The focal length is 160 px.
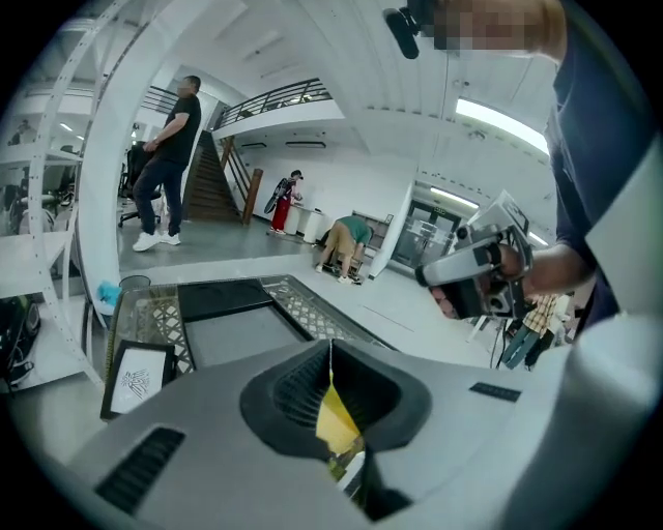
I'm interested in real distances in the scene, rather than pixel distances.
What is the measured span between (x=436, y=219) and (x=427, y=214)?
37.6cm

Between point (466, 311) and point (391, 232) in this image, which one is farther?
point (391, 232)

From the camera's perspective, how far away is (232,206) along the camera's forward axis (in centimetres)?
323.5

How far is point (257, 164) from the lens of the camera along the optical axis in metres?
4.493

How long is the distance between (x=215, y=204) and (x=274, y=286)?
346.5 centimetres

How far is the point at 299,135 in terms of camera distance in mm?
3367

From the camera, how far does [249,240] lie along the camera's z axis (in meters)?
2.210

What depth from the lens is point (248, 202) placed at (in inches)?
119.32

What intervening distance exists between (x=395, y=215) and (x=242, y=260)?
9.467 ft

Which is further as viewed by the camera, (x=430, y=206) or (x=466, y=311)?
(x=430, y=206)

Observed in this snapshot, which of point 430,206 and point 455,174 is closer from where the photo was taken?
point 455,174

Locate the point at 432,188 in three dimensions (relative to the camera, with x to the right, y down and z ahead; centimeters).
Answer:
(234.4, -174.6, 302.2)

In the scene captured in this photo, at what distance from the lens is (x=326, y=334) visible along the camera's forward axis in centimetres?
43.2

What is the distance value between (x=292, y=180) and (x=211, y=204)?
1839mm

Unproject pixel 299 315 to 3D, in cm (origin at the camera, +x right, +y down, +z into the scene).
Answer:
(-9.8, 16.2, 47.9)

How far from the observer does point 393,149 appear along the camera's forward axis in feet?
9.034

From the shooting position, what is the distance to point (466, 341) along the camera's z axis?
6.365 feet
